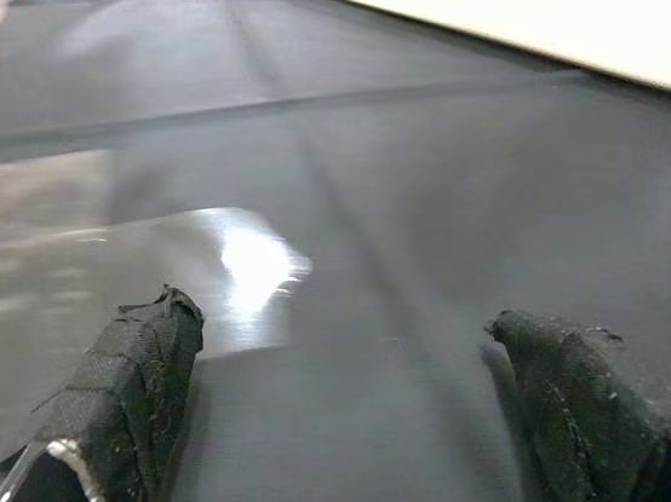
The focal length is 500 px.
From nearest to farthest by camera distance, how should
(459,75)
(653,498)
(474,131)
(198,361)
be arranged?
(653,498)
(198,361)
(474,131)
(459,75)

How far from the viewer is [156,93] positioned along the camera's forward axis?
0.787 ft

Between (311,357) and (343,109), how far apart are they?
14.1cm

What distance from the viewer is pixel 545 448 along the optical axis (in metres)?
0.083

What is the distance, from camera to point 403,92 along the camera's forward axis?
0.238m

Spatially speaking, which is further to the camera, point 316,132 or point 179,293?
point 316,132

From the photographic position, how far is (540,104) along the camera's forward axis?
22.6 cm

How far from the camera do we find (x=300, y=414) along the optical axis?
0.109m

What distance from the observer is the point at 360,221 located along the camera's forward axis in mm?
164

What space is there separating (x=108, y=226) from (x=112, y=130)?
0.241ft

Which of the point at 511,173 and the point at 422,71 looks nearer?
the point at 511,173

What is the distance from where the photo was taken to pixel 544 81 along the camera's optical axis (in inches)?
9.48

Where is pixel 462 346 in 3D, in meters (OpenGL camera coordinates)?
(0.031, -0.024, -0.123)

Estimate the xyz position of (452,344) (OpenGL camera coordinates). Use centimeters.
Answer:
(2.9, -2.3, -12.4)

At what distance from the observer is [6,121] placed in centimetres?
21.9

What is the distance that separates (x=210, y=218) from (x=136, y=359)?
0.097 m

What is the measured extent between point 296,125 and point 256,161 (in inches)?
1.29

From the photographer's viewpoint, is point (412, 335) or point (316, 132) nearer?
point (412, 335)

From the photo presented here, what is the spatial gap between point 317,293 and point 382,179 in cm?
6.4

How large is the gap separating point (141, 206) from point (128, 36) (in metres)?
0.180

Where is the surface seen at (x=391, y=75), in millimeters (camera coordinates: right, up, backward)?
(28, 89, -251)

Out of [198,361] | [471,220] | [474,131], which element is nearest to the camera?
[198,361]

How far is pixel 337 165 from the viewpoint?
192 millimetres
